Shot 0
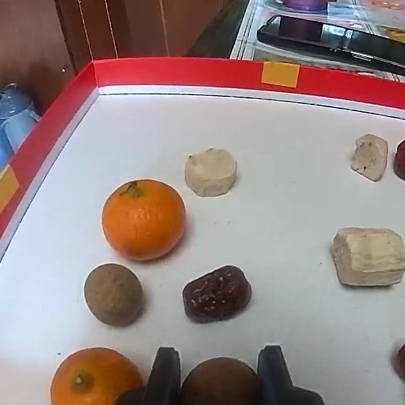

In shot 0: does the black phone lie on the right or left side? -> Right
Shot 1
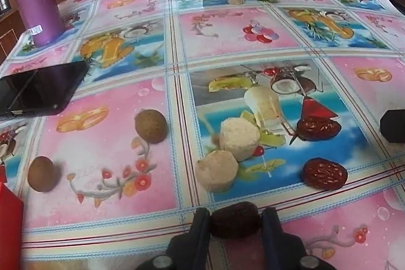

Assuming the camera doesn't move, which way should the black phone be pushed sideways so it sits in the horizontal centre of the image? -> Right
